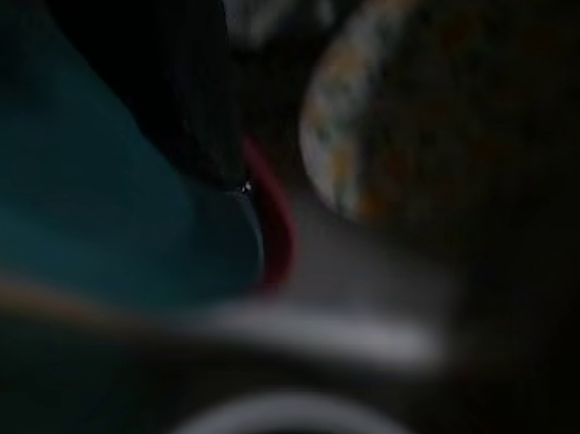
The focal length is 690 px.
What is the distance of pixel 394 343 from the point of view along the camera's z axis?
1.279 ft

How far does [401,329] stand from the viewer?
0.390 metres

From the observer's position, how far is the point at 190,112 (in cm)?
8.8

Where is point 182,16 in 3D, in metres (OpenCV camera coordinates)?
(-0.011, -0.022, 0.078)

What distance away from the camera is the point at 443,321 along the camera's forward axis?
15.15 inches

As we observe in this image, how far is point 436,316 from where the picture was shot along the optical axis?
1.261ft

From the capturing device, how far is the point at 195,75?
8.7 cm

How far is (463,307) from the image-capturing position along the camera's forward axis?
0.381 metres

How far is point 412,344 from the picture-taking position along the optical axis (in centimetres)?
38.8

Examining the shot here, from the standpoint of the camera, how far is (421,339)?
387 mm
